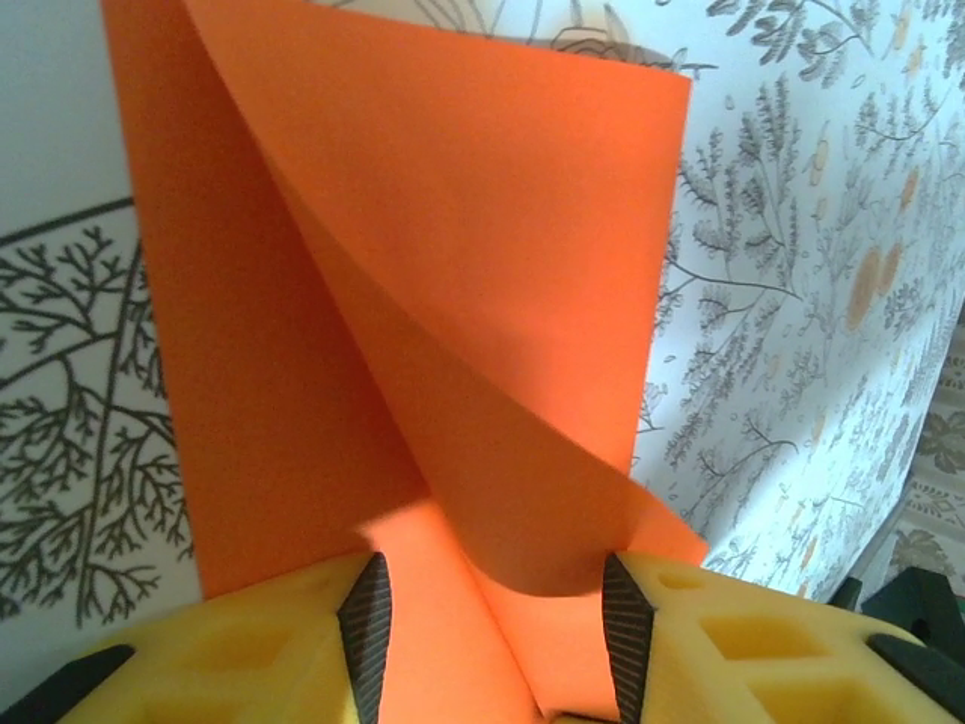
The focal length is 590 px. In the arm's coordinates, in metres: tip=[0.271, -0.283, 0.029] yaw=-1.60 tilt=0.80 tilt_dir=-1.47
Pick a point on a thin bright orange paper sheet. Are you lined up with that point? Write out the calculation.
Thin bright orange paper sheet: pixel (403, 222)
Where the gripper would land if lowered straight down: (459, 552)
Error right in the picture ≈ -0.006 m
Error up in the picture ≈ 0.055 m
Picture right, in the arm's axes = (cos(yaw), sin(yaw)) = (cos(-1.60), sin(-1.60)) = (-0.029, -1.000)
Picture up, in the arm's axes = (-sin(yaw), cos(yaw)) = (1.000, -0.029)
Move = error right × picture right + error up × picture up = -0.006 × (-0.029, -1.000) + 0.055 × (1.000, -0.029) = (0.055, 0.004) m
Target = tip + move = (0.271, -0.283) + (0.055, 0.004) = (0.326, -0.279) m
Length of the move = √(0.055² + 0.004²) = 0.055 m
Lined up (within 0.02 m)? 0.055 ≥ 0.02, so no
